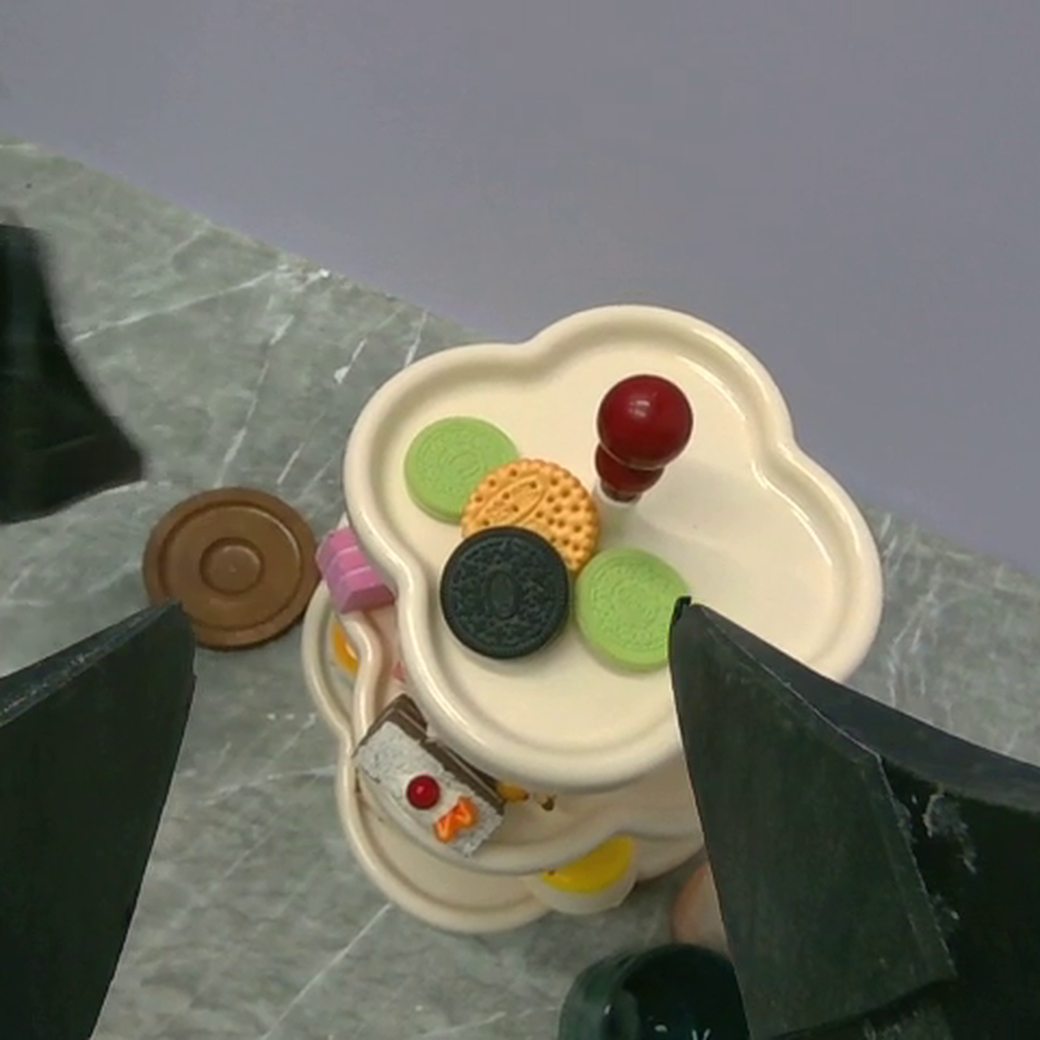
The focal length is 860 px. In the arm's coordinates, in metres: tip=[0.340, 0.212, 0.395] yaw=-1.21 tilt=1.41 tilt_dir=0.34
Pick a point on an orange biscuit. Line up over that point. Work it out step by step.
Orange biscuit: pixel (538, 497)
Where the gripper would land: (344, 887)
Error right in the image ≈ 0.050 m
Error up in the image ≈ 0.100 m
Image right, in the arm's axes = (cos(yaw), sin(yaw)) = (cos(-1.21), sin(-1.21)) = (0.353, -0.936)
Image up, in the arm's axes = (-sin(yaw), cos(yaw)) = (0.936, 0.353)
Move = error right × image right + error up × image up = 0.050 × (0.353, -0.936) + 0.100 × (0.936, 0.353) = (0.111, -0.012) m
Target = tip + move = (0.340, 0.212) + (0.111, -0.012) = (0.451, 0.200) m
Distance to move = √(0.111² + (-0.012)²) = 0.112 m
Lined up before the move (within 0.02 m)? 0.112 ≥ 0.02, so no
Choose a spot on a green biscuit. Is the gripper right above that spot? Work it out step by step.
Green biscuit: pixel (460, 449)
Where the gripper would land: (344, 887)
Error right in the image ≈ 0.025 m
Error up in the image ≈ 0.131 m
Image right, in the arm's axes = (cos(yaw), sin(yaw)) = (cos(-1.21), sin(-1.21)) = (0.353, -0.936)
Image up, in the arm's axes = (-sin(yaw), cos(yaw)) = (0.936, 0.353)
Move = error right × image right + error up × image up = 0.025 × (0.353, -0.936) + 0.131 × (0.936, 0.353) = (0.131, 0.023) m
Target = tip + move = (0.340, 0.212) + (0.131, 0.023) = (0.471, 0.235) m
Distance to move = √(0.131² + 0.023²) = 0.133 m
Lined up (within 0.02 m)? 0.133 ≥ 0.02, so no
